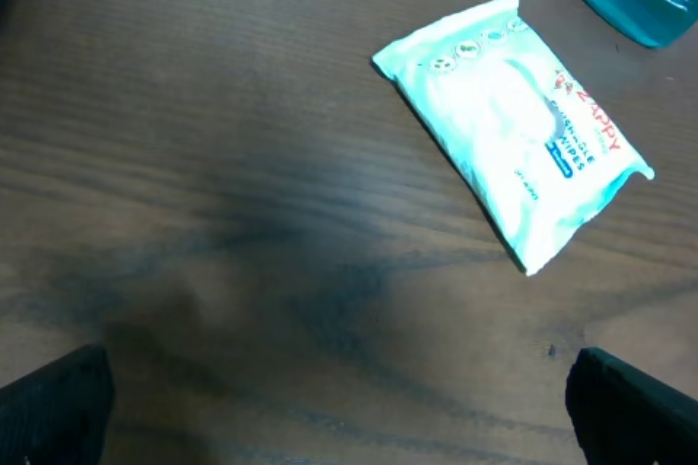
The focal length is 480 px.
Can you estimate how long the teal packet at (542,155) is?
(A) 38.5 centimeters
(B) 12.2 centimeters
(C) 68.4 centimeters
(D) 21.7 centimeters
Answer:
B
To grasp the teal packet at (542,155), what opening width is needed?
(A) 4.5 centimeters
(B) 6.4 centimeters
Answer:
B
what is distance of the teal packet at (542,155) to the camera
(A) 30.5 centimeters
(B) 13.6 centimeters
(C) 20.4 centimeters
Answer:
C
